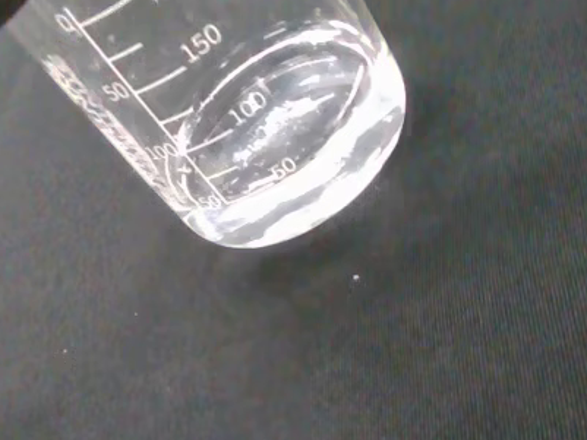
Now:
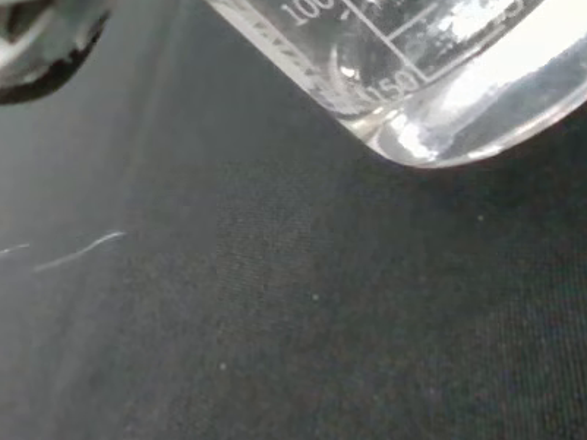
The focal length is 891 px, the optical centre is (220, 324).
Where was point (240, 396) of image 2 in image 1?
[77, 375]
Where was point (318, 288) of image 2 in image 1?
[138, 309]
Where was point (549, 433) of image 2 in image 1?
[260, 421]
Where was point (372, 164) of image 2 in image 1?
[182, 228]
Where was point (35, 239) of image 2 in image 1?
out of view
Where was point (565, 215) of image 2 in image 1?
[288, 296]
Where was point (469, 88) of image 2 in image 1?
[246, 209]
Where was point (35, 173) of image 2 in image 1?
out of view
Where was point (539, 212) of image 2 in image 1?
[275, 291]
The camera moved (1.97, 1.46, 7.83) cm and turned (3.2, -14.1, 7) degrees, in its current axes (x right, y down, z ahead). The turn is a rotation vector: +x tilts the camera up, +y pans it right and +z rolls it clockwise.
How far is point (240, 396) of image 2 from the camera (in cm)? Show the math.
In image 1: (77, 375)
Lens distortion: small
With the camera's turn undone = (77, 375) rotated by (-3.2, 14.1, -7) degrees = (307, 428)
Parallax in x = 307 - 240 = 67 px
Pixels from centre = 307 - 220 = 87 px
Depth = (focal length * move right - pixels from centre * move ahead) / parallax = (891 * 1.97 - 87 * 7.83) / 67 = (1755.27 - 681.21) / 67 = 1074.06 / 67 = 16.0 cm
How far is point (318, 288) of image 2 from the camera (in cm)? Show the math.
In image 1: (138, 309)
Lens distortion: small
With the camera's turn undone = (138, 309) rotated by (-3.2, 14.1, -7) degrees = (360, 356)
Parallax in y = 356 - 288 = 68 px
Pixels from centre = 356 - 324 = 32 px
Depth = (focal length * move down - pixels from centre * move ahead) / parallax = (891 * 1.46 - 32 * 7.83) / 68 = (1300.86 - 250.56) / 68 = 1050.3 / 68 = 15.4 cm
